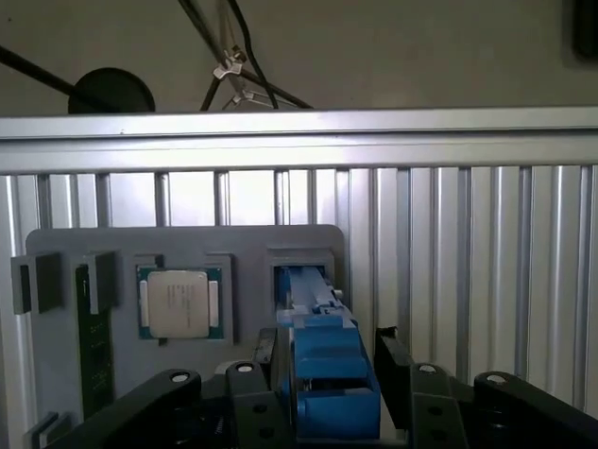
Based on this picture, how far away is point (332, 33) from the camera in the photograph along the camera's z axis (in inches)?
40.65

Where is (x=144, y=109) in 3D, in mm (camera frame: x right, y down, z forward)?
(-437, -325, 1040)

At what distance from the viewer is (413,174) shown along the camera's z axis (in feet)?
0.796

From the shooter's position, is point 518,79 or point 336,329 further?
point 518,79

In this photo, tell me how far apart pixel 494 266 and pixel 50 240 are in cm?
29.2

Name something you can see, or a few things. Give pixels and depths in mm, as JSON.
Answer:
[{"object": "chip", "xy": [179, 302], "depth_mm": 225}]

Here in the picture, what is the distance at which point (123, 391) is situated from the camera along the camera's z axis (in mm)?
243

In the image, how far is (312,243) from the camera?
236mm

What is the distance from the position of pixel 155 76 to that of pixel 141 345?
1011 mm

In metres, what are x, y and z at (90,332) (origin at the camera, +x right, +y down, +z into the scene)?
(-0.126, 0.065, 0.222)

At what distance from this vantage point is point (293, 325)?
0.399 feet

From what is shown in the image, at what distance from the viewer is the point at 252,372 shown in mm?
101

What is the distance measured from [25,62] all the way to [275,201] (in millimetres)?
766

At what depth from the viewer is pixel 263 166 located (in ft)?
0.795

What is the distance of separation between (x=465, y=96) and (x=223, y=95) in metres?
0.675

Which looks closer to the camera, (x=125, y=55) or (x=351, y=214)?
(x=351, y=214)

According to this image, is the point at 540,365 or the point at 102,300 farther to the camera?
the point at 540,365

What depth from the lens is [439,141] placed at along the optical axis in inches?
9.57
